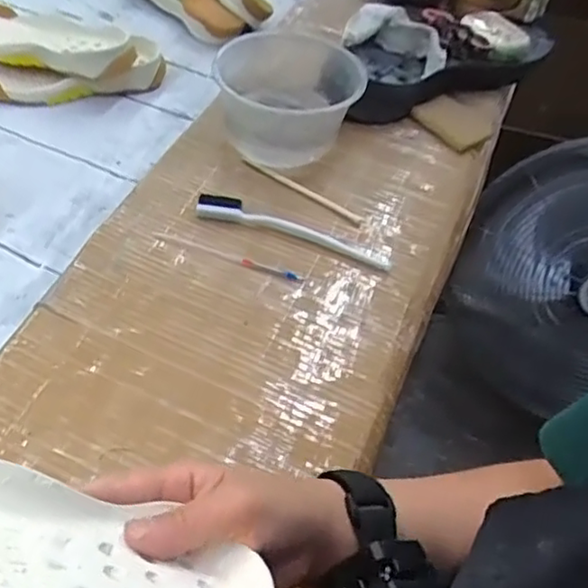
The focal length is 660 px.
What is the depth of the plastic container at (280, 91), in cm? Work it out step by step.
Edge pixels: (211, 72), (367, 73)
True size across the line of sight ≈ 14.6 cm
Size in pixels = √((367 - 211)² + (73 - 72)²) = 156 px
Distance = focal length × true size / size in pixels = 660 × 14.6 / 156 = 61.8 cm
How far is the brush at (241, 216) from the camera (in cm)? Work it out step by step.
Edge pixels: (196, 201), (387, 258)
True size across the line of sight ≈ 16.8 cm
Size in pixels = √((387 - 196)² + (258 - 201)²) = 199 px
Distance = focal length × true size / size in pixels = 660 × 16.8 / 199 = 55.7 cm
